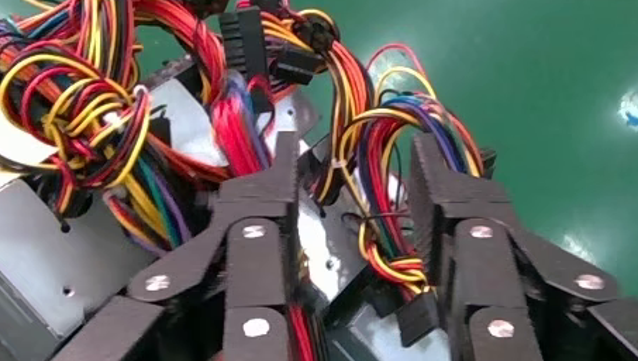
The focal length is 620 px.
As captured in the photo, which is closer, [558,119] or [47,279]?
[47,279]

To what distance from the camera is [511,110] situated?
5.768 ft

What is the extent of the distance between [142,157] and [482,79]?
1.641 meters

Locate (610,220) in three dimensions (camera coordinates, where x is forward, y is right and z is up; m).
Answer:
(1.742, 0.824, -0.112)

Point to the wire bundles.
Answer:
(358, 172)

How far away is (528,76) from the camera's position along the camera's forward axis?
71.91 inches

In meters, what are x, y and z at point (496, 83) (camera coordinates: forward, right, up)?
(1.772, 0.515, 0.281)

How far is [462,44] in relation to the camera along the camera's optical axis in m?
1.778

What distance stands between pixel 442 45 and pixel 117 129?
5.339ft

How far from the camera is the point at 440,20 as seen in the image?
1.783 metres

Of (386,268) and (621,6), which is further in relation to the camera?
(621,6)

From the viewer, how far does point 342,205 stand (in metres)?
0.290

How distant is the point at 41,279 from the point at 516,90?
1.726 metres

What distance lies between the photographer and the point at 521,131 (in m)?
1.741

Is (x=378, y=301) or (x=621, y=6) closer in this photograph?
(x=378, y=301)

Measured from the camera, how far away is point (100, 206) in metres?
0.251

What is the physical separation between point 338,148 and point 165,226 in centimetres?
8.6

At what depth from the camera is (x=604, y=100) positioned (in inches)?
75.16
